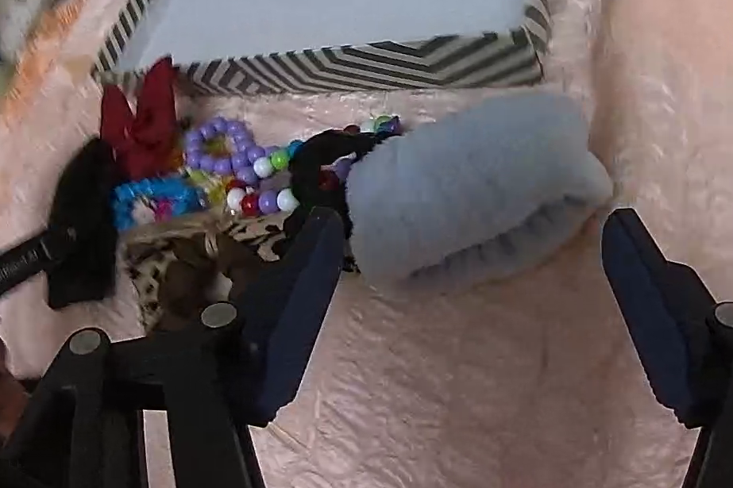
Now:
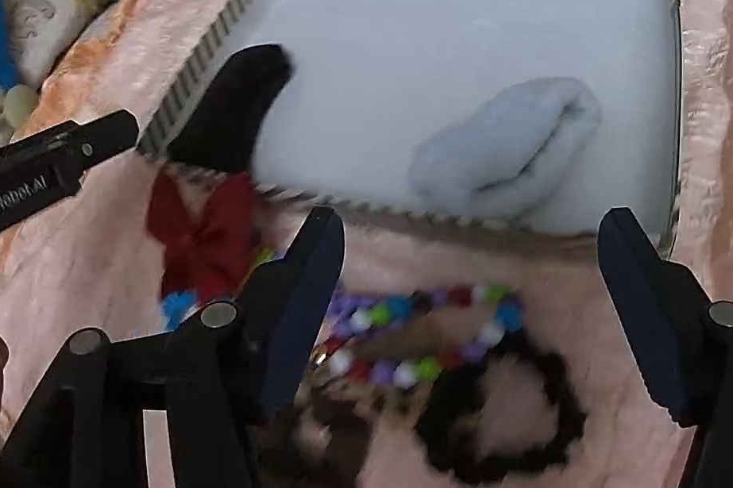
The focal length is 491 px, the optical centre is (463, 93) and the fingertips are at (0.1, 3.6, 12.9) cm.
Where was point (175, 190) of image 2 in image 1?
[120, 96]
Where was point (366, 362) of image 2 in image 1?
[256, 194]
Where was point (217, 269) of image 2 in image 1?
[147, 146]
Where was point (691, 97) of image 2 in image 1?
out of view
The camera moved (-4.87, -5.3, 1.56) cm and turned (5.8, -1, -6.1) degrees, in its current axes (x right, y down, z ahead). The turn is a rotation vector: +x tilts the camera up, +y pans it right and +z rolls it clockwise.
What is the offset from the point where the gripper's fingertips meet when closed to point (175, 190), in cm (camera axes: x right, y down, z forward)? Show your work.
Same point in image 1: (120, 96)
Lens distortion: too large to triangulate
Depth by eye ≈ 24.7 cm
Right of the camera ≈ -16.9 cm
Down from the camera ≈ 5.7 cm
Offset = (right, down, depth) - fingertips = (-16.9, 5.7, 24.7) - (0.1, 3.6, 12.9) = (-17.0, 2.1, 11.8) cm
Would the fingertips close on that exact spot? no
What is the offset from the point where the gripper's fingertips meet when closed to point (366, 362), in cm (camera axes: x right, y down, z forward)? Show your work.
Same point in image 1: (256, 194)
Lens distortion: too large to triangulate
Depth by eye ≈ 16.9 cm
Right of the camera ≈ -3.8 cm
Down from the camera ≈ 10.6 cm
Offset = (right, down, depth) - fingertips = (-3.8, 10.6, 16.9) - (0.1, 3.6, 12.9) = (-3.9, 7.0, 4.0) cm
Would the fingertips close on that exact spot? no
